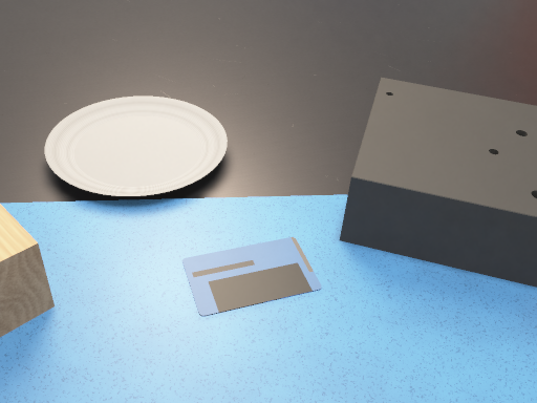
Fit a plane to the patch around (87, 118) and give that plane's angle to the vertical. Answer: 69°.
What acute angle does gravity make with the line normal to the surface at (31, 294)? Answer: 90°.
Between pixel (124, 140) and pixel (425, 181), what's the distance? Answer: 27 cm.
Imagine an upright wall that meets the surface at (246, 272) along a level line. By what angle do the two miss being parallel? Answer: 90°.
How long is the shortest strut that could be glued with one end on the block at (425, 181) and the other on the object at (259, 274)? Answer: 3 cm.
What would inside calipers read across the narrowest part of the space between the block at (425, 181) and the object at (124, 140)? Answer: 11 cm.
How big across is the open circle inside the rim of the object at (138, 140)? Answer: 15 cm.
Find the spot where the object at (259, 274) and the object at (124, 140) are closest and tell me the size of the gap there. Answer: 6 cm.
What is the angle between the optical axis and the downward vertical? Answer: 51°.
